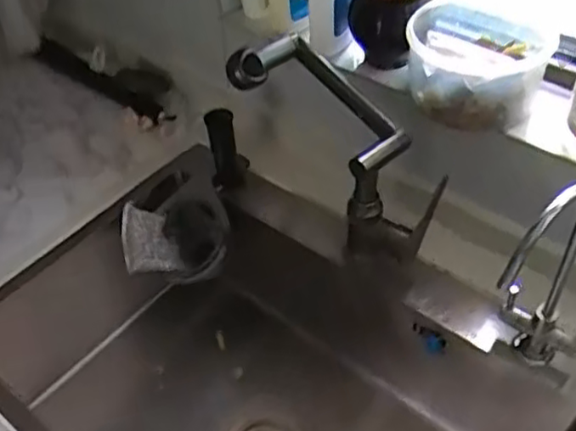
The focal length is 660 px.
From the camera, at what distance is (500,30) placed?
0.767m

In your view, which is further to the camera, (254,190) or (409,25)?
(254,190)

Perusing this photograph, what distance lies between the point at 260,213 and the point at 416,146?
0.206 m

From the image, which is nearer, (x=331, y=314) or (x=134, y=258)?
(x=134, y=258)

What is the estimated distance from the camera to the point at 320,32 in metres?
0.782

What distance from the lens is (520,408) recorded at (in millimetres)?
740

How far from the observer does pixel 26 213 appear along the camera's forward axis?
85.0cm

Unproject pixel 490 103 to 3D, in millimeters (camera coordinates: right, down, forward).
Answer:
(201, -111, 667)

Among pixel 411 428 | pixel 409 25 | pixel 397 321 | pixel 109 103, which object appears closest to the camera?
pixel 409 25

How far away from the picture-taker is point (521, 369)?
715mm

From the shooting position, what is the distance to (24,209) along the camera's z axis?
33.48 inches

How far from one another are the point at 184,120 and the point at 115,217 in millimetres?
193

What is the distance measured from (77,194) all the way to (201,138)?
22.5 cm

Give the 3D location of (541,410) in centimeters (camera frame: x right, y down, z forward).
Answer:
(27.7, 21.3, 72.9)

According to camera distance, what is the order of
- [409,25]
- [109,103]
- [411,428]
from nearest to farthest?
[409,25], [411,428], [109,103]

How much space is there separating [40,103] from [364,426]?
676mm

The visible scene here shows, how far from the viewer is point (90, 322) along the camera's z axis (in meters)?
0.902

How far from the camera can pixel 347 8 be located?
790 mm

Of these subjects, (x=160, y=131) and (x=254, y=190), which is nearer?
(x=254, y=190)

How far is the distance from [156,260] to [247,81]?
0.840 feet

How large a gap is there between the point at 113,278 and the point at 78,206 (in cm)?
11.3

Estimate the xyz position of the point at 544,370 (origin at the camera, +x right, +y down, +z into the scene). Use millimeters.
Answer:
(270, 163, 701)

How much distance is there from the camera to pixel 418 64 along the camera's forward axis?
0.683m
